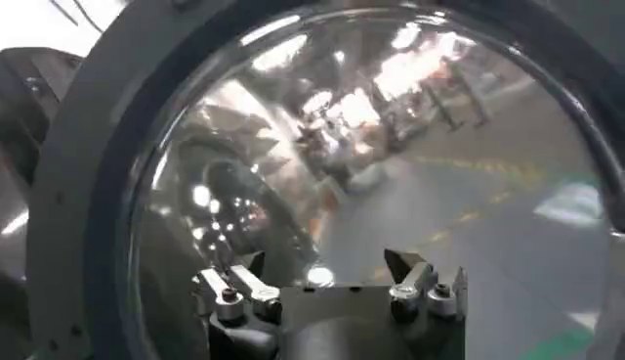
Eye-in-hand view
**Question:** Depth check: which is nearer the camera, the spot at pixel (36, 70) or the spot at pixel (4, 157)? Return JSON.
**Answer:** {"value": "spot at pixel (4, 157)"}

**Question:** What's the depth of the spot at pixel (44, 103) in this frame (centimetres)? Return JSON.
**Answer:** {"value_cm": 45.4}

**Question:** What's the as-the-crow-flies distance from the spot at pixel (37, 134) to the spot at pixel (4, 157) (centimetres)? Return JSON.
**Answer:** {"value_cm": 10.1}

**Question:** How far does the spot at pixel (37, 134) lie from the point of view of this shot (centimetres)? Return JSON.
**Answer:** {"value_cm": 43.4}

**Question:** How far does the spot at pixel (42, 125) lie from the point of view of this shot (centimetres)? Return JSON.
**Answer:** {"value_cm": 44.1}

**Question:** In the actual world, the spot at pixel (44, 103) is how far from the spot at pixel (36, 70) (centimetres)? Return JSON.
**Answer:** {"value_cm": 5.3}

